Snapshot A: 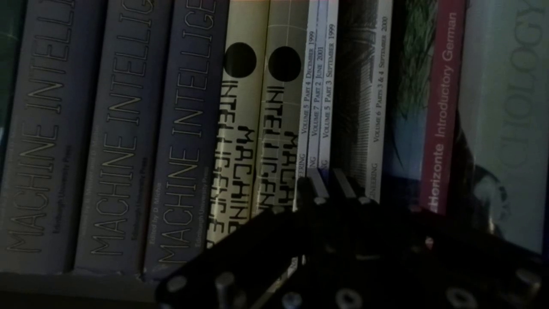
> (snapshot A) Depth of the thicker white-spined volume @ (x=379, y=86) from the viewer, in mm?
165
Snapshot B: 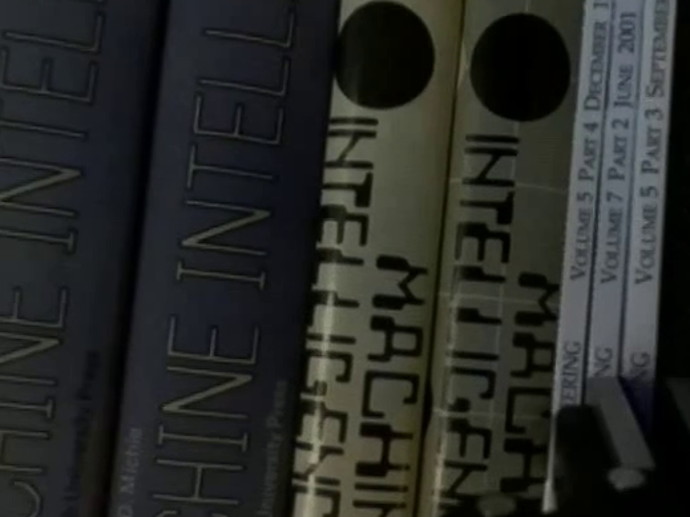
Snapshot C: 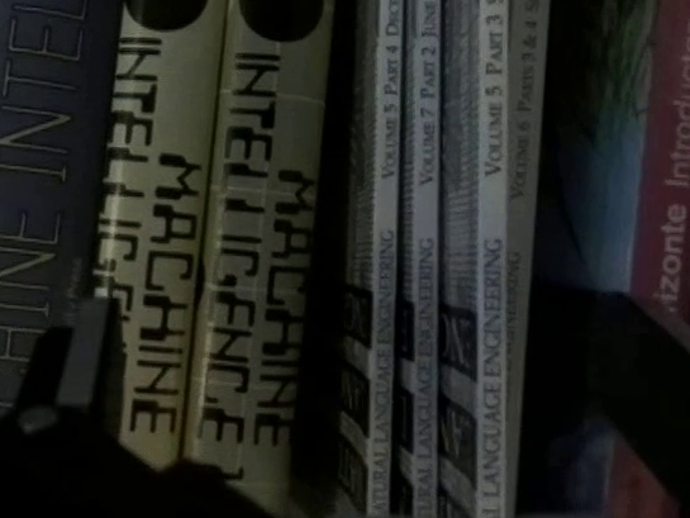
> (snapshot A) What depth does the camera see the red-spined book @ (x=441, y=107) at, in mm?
158
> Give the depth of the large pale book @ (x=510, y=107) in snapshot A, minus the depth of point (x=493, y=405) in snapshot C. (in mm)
-53
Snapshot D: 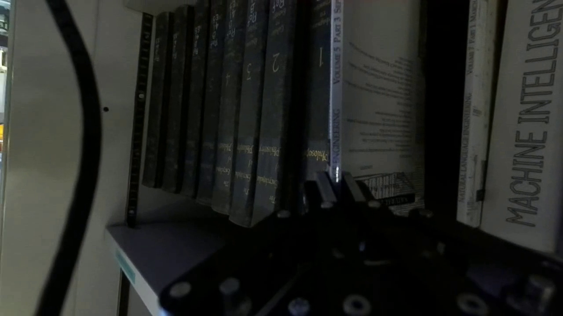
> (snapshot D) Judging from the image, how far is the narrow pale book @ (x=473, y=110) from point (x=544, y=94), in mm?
42
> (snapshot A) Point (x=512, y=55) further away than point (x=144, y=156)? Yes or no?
No.
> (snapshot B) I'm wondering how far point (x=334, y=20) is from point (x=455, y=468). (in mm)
103
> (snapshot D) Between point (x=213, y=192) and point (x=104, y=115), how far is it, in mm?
248
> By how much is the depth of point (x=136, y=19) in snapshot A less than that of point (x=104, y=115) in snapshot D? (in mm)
289
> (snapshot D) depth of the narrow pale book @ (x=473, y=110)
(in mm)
192
